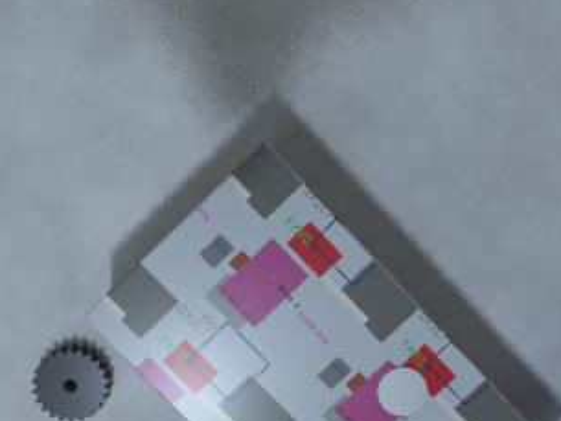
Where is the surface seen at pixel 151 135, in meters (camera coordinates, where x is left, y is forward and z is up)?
(0.071, 0.421, 0.041)

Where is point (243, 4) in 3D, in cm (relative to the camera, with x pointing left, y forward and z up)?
(2.0, 42.2, 11.0)

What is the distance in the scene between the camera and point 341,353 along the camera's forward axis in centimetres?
35.3

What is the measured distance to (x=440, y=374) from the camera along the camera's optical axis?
356 millimetres

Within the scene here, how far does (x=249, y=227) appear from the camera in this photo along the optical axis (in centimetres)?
34.9

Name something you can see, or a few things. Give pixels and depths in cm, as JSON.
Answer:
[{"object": "gear", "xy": [63, 390], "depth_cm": 40.8}, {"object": "coin", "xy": [401, 390], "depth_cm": 35.3}, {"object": "box", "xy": [309, 412], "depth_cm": 35.4}]

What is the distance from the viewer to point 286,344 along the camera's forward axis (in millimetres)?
352

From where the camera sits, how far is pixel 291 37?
42.3 centimetres

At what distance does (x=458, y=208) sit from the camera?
1.414 ft

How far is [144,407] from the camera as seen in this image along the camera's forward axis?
0.426m

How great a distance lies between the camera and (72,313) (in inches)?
16.61
